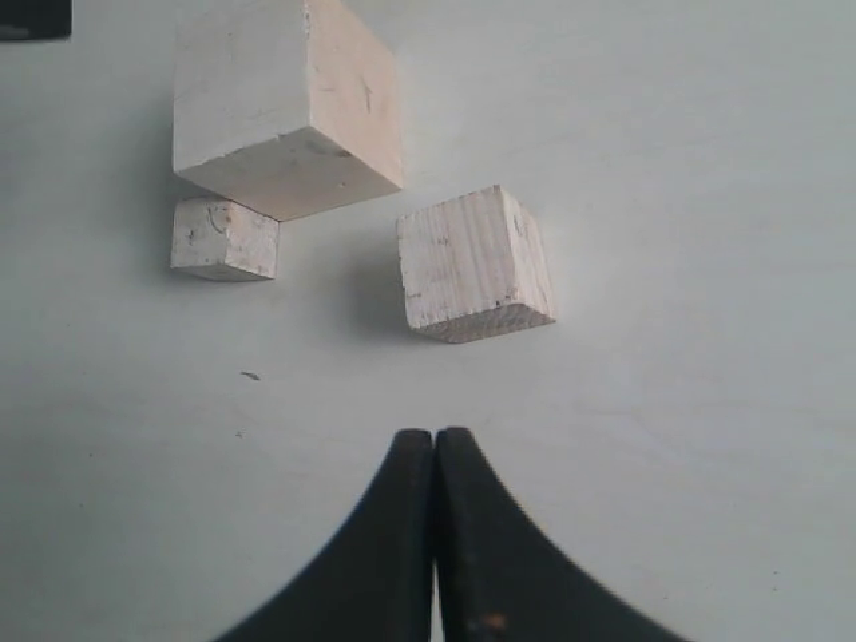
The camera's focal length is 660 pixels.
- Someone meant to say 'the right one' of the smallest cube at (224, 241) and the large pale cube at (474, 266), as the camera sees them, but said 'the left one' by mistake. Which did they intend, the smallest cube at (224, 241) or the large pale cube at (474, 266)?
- the large pale cube
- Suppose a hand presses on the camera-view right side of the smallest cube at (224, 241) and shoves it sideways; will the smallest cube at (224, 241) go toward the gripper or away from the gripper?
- away from the gripper
